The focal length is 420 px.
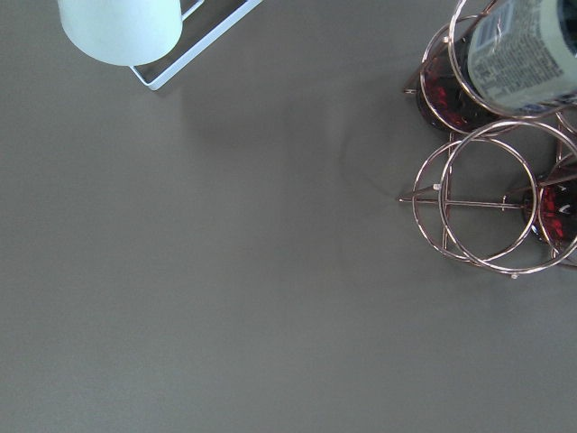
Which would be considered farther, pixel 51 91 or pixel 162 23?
pixel 51 91

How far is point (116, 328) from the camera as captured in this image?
0.36 meters

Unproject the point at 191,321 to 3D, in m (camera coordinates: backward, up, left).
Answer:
(-0.361, -0.088, 0.084)

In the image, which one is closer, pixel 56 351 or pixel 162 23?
pixel 162 23

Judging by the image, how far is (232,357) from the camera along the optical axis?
0.36m

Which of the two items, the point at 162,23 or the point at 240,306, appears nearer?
the point at 162,23

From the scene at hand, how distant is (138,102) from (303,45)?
0.15 meters

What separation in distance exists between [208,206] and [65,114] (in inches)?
5.87

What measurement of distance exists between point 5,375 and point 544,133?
1.672 ft

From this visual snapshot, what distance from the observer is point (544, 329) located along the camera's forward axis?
349 mm

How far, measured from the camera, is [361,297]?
35.5 centimetres

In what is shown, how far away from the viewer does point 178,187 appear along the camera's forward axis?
360 millimetres

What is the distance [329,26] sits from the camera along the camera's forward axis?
0.35 meters

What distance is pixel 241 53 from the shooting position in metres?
0.36

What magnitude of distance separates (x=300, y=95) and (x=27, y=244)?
0.27 metres

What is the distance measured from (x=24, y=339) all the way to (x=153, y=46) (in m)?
0.28

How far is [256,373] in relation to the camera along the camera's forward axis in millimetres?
359

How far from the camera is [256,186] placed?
358 millimetres

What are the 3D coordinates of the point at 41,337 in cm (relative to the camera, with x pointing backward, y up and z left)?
(-36.7, -10.4, 21.8)

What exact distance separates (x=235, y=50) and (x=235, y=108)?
5.0 cm

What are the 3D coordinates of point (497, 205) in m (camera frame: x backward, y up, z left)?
(-0.348, 0.011, -0.173)
